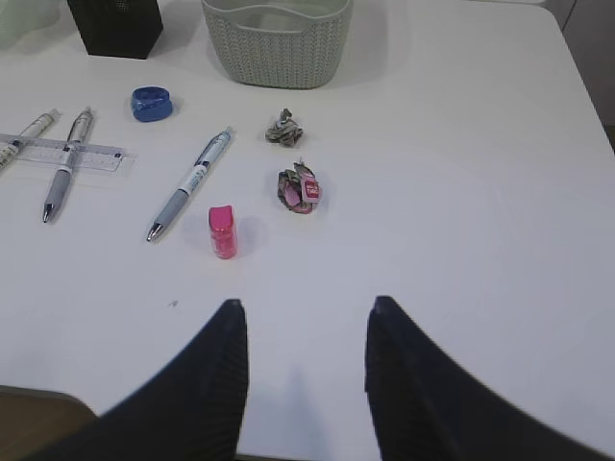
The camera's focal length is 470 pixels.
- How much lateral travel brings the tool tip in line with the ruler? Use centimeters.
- 24.4 cm to the left
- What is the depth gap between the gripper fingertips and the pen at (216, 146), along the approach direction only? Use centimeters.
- 34.9 cm
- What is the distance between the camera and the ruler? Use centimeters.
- 45.3 cm
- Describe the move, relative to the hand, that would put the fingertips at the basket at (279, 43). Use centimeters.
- 1.8 cm to the left, then 3.1 cm up, then 40.1 cm forward
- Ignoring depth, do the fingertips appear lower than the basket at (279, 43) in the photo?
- yes
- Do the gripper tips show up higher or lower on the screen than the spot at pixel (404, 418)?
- higher
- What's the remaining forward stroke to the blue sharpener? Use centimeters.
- 38.7 cm
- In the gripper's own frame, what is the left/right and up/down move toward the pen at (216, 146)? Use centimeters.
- 8.0 cm to the left, then 5.9 cm down
